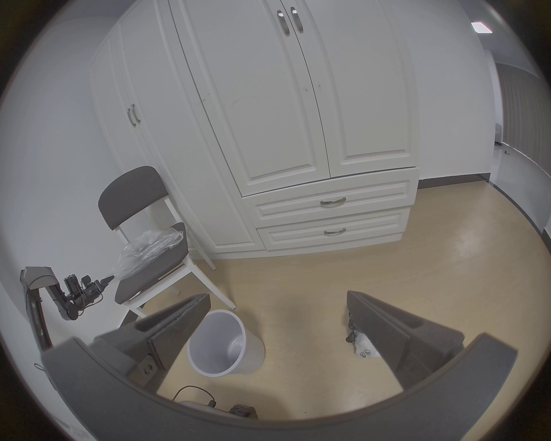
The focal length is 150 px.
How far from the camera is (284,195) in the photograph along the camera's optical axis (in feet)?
2.06

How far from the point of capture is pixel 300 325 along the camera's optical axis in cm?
55.4

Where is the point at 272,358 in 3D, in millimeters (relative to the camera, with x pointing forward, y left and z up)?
(468, 13, -551)

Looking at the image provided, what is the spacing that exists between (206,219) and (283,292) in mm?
580

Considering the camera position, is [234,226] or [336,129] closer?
[336,129]

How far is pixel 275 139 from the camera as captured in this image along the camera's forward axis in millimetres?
506

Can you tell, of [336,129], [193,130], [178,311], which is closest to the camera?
[178,311]

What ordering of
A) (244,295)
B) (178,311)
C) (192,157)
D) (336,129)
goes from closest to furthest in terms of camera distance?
(178,311) < (336,129) < (192,157) < (244,295)

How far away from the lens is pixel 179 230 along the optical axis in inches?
24.87

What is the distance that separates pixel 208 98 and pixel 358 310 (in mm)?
692

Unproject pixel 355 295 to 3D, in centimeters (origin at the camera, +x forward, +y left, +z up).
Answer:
(8.1, -5.1, -4.6)

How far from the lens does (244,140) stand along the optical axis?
0.52 m

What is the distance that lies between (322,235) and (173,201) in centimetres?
86.0

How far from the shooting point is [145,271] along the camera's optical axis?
0.43 m

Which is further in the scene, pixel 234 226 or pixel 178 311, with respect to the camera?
pixel 234 226

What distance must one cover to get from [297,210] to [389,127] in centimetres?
50.6

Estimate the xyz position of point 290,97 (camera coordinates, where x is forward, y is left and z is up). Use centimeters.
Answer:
(40.9, -5.1, 41.3)

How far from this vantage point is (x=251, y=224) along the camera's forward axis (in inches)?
30.57

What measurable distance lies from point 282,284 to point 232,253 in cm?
41.4

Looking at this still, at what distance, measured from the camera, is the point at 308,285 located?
2.307 feet

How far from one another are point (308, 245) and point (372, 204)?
0.40 m

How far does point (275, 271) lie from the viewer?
83.7cm
